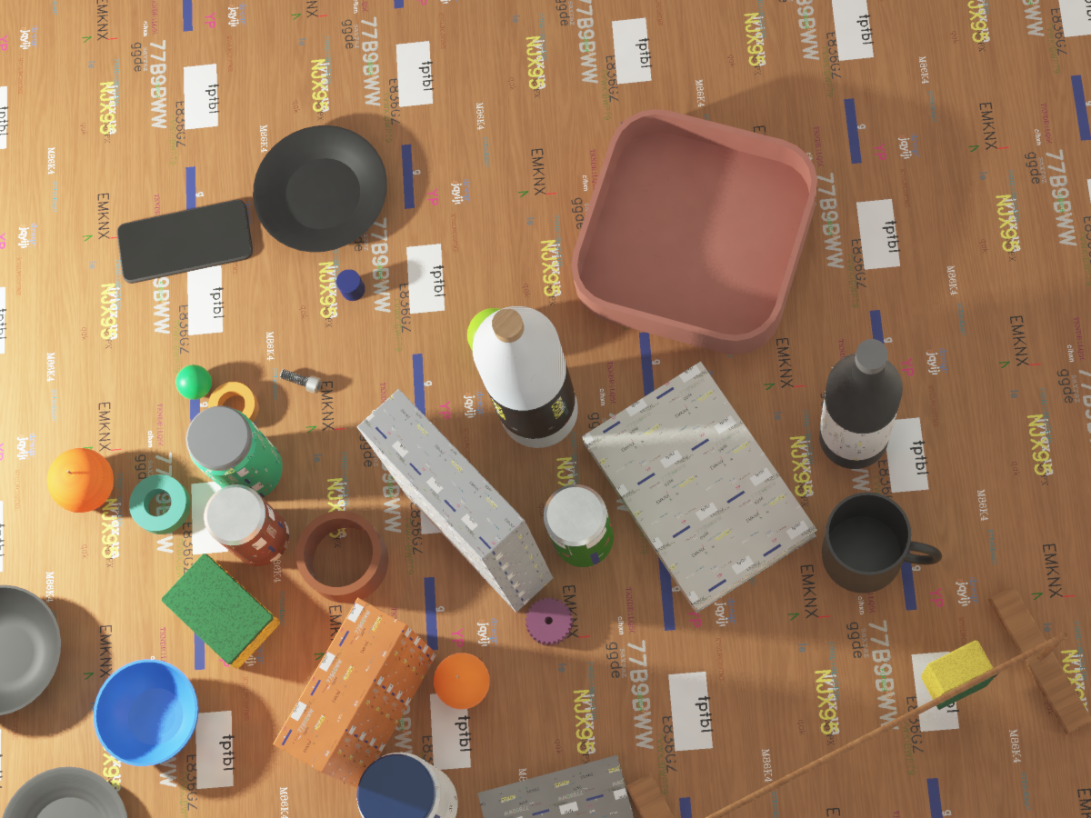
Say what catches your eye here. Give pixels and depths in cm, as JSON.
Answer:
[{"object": "bowl", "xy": [145, 713], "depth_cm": 210.8}, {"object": "mug", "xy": [870, 543], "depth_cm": 208.3}]

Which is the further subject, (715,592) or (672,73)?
(672,73)

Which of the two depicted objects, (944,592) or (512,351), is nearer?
(512,351)

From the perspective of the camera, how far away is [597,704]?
2.068m

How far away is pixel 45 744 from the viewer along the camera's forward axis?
2114 mm

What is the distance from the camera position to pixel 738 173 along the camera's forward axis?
221.4 centimetres

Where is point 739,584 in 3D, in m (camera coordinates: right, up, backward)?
(0.210, -0.190, -2.087)

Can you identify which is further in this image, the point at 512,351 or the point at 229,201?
the point at 229,201

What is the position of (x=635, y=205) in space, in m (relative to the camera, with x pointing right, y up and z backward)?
(0.103, 0.233, -2.215)

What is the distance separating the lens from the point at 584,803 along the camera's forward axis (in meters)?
2.030

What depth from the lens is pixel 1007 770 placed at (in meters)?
2.009

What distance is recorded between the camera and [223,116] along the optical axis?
2.300 metres

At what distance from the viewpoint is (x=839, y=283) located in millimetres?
2170

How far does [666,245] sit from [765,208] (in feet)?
0.393

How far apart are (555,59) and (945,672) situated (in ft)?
2.801

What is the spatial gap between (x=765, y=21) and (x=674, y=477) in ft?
1.867

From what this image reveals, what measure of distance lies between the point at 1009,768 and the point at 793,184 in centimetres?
68.9

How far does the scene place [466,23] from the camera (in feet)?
7.553
